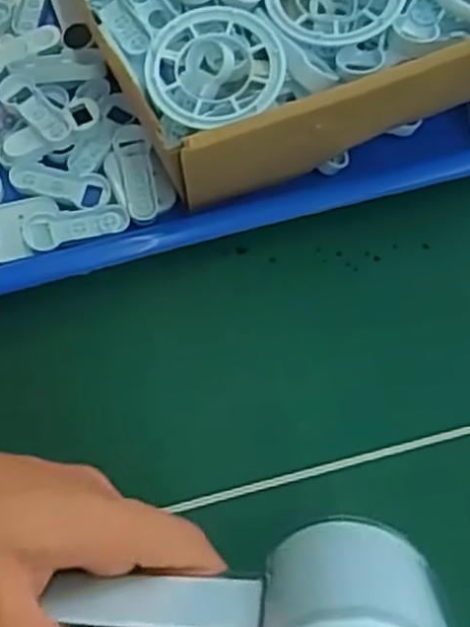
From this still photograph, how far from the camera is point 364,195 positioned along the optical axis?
354mm

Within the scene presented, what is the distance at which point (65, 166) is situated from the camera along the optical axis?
370 millimetres

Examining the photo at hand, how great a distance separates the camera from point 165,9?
0.33 m

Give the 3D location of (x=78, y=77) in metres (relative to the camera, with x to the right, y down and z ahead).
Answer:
(-0.078, -0.120, 0.371)

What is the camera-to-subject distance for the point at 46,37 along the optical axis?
380 mm

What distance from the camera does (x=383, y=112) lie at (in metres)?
0.32

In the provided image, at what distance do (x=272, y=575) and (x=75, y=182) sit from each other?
203 millimetres

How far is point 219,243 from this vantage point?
367mm

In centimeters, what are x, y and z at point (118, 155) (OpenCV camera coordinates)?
(-5.7, -7.9, 37.3)

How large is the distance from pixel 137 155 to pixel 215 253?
0.205ft

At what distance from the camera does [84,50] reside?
0.37 metres

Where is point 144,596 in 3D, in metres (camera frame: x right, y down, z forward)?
(-0.029, 0.085, 0.252)

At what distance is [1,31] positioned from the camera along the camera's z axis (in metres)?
0.38

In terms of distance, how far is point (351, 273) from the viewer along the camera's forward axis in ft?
1.24

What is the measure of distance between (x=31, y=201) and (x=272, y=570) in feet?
0.66
